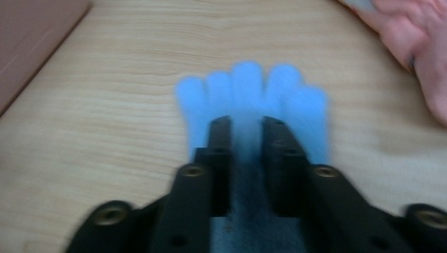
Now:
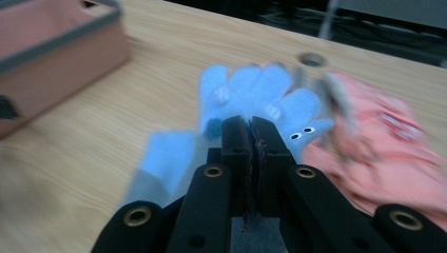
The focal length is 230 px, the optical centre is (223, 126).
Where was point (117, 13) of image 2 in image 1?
out of view
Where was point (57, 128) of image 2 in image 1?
[19, 143]
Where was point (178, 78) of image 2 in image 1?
out of view
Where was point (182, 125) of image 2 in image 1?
[226, 60]
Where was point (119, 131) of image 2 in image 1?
[123, 109]
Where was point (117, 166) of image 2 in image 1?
[147, 168]
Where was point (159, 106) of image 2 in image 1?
[170, 48]
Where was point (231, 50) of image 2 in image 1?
out of view
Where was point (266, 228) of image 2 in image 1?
on the gripper
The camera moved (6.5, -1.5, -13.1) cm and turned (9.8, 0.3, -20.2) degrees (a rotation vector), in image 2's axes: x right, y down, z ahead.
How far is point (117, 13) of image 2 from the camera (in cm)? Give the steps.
Match in image 1: out of view, so can't triangulate
Depth by eye ≈ 34.2 cm
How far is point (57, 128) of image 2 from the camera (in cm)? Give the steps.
Match in image 1: (19, 143)
Lens distortion: small
Without the rotation = (19, 143) rotated by (-9.8, -0.3, 20.2) degrees = (17, 110)
Parallax in x = 17 - 57 = -40 px
Pixels from centre = 17 - 223 = -206 px
Depth = (focal length × move right - pixels from centre × move ahead) / parallax = (230 × 6.5 - (-206) × (-13.1)) / (-40) = (1495 - 2698.6) / (-40) = -1203.6 / (-40) = 30.1 cm
